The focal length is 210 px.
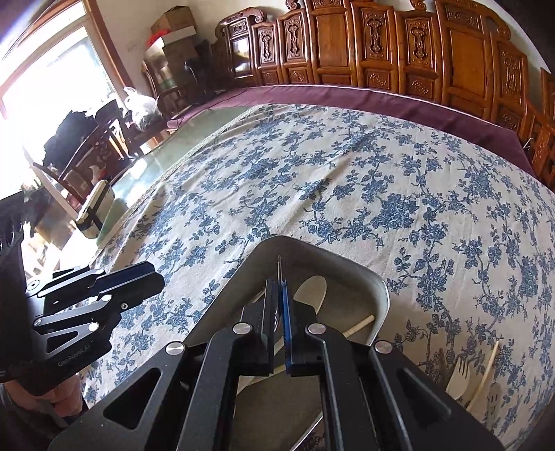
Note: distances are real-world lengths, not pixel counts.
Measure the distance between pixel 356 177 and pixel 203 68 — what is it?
166.1 centimetres

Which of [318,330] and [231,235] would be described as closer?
[318,330]

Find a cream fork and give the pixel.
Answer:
(457, 378)

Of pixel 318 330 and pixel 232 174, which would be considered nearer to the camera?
pixel 318 330

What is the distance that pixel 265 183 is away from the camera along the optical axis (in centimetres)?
32.7

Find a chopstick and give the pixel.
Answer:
[486, 372]

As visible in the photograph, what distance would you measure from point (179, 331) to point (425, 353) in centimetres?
25.7

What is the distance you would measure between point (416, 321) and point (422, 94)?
3.410 feet

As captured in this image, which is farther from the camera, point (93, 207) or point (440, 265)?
point (93, 207)

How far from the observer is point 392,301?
17.6cm

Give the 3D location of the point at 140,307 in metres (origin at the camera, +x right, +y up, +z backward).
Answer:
(-0.191, -0.103, -0.244)

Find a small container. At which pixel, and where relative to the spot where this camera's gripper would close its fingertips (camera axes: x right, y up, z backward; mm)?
(95,207), offset (-464, 104, -268)

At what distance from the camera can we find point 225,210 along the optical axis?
0.309 metres

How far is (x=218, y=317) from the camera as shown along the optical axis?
0.173m

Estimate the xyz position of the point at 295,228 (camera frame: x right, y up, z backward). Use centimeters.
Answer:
(2.3, 0.7, -25.9)

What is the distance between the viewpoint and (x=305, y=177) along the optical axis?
31.1 cm

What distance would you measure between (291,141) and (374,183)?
191 mm

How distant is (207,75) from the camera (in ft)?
4.182

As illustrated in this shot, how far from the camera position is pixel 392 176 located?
0.270 meters

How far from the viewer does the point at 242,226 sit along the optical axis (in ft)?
0.917
